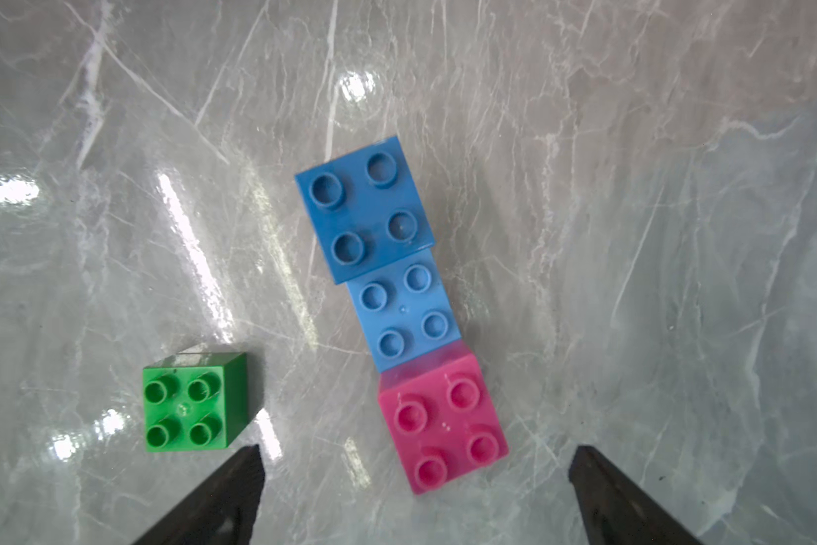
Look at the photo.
**Question:** To switch this shot from landscape to portrait, suppose you rotate it a quarter turn to the right, clockwise. Would the blue brick @ [360, 193] then sit below or above the green brick @ [194, 385]?
**Answer:** below

**Question:** If the photo is rotated 90 degrees clockwise, which ends up farther right: the blue brick @ [360, 193] or the green brick @ [194, 385]?
**Answer:** the blue brick

**Question:** Knock the blue brick @ [360, 193] into the green brick @ [194, 385]: which way does the green brick @ [194, 385] go on camera, left or right?
**Answer:** left

